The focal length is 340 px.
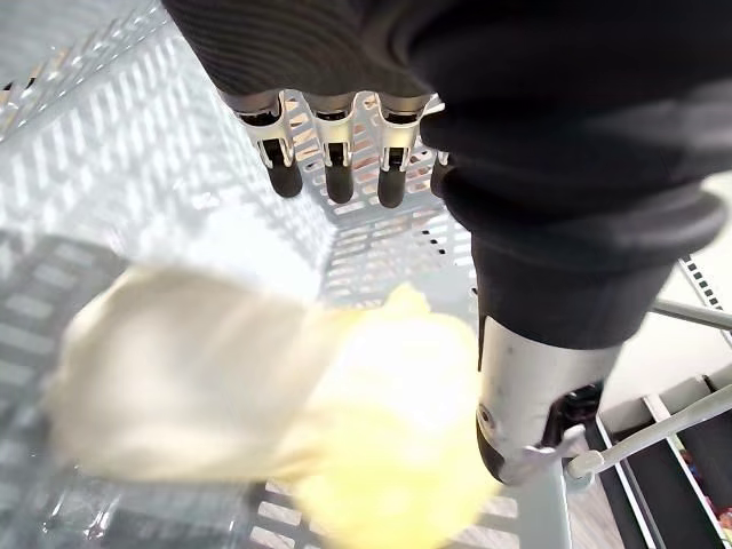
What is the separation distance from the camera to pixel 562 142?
0.06 meters

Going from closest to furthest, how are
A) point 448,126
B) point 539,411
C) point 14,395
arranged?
point 448,126, point 539,411, point 14,395

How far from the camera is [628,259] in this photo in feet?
0.22

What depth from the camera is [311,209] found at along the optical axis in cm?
39.8

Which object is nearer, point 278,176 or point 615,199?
point 615,199

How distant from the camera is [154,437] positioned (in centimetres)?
15.9

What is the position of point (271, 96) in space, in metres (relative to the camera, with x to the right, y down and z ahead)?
(-0.035, -0.063, 0.115)

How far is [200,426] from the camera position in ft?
0.55

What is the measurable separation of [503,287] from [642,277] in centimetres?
2.9

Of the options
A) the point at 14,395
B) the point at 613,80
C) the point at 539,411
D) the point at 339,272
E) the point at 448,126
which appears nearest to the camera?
the point at 613,80

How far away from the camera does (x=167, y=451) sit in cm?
15.9

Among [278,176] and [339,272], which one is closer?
[278,176]

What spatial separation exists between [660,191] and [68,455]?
241 millimetres

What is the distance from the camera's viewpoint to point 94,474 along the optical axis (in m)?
0.17

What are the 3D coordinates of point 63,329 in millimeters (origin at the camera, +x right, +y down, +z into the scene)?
(-167, 24, 183)

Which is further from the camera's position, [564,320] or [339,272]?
[339,272]

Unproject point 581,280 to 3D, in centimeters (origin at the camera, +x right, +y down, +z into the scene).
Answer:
(4.6, -0.1, 7.8)

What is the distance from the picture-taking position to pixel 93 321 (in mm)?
171

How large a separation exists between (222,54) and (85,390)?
15.8 cm

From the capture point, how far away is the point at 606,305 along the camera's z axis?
0.08 metres

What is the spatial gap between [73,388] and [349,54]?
0.18m

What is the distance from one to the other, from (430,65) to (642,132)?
0.116 ft

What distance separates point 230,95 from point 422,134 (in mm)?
69
